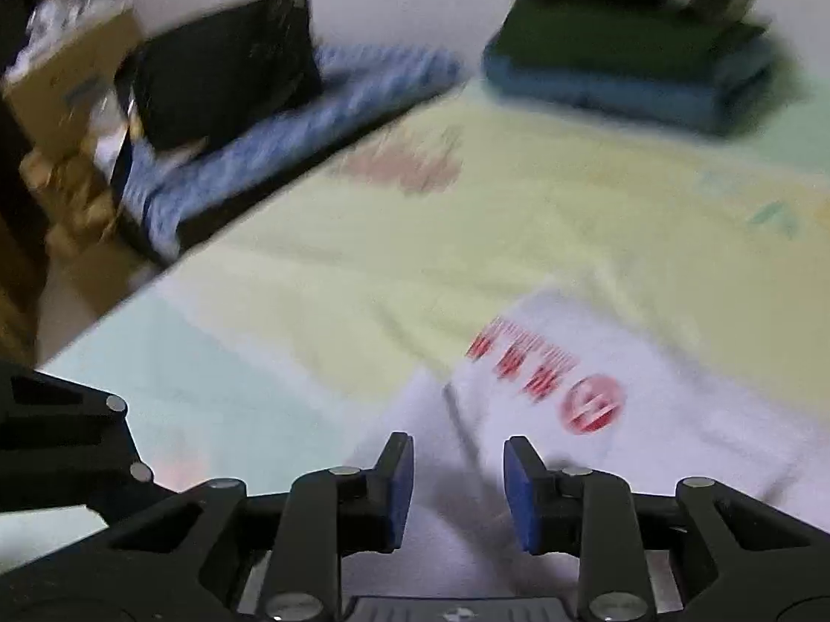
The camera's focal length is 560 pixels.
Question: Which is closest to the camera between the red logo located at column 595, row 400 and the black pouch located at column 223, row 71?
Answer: red logo

